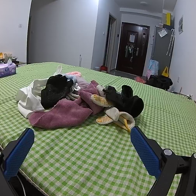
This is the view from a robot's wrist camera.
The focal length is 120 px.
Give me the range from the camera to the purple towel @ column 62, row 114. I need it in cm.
About 28.3 cm from the camera.

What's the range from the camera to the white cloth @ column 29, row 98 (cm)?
Maybe 27.9 cm.

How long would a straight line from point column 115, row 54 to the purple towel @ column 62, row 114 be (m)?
Somewhere around 4.807 m.

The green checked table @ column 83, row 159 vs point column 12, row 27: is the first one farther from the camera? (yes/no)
No

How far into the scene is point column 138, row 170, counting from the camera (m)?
Roughly 0.189 m.

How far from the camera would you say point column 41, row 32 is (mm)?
Around 3331 mm.

